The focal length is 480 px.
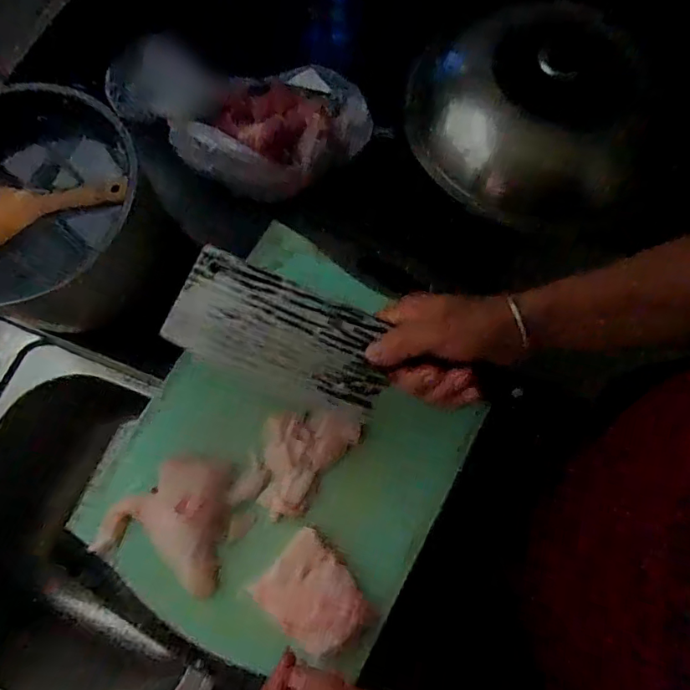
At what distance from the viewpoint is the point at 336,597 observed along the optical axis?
411mm

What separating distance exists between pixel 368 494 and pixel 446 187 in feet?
1.135

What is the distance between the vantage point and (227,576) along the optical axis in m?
0.425

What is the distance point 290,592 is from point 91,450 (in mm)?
419

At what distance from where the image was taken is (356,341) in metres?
0.380

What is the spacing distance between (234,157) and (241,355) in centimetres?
24.2

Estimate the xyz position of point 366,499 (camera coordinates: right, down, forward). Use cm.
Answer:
(2.1, 14.5, 44.5)

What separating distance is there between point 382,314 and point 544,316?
0.409ft

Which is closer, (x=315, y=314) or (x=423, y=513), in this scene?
(x=315, y=314)

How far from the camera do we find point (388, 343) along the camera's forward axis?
35.8 centimetres

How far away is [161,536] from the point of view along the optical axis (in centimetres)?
43.6

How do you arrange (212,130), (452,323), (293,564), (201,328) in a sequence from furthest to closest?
(212,130) → (293,564) → (201,328) → (452,323)

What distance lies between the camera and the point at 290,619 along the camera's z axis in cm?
40.5

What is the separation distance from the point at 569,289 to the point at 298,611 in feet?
1.129

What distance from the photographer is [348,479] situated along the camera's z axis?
451 millimetres

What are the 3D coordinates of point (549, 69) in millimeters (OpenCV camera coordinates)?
(217, -292, 507)

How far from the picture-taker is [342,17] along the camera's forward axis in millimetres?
826

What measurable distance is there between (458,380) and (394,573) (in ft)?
0.613

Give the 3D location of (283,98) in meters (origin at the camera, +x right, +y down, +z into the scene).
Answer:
(-0.072, -0.288, 0.564)

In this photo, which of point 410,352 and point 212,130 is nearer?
point 410,352

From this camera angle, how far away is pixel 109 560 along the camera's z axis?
43.9 cm

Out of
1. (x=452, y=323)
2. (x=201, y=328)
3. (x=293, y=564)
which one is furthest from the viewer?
(x=293, y=564)

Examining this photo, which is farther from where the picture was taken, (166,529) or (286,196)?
(286,196)
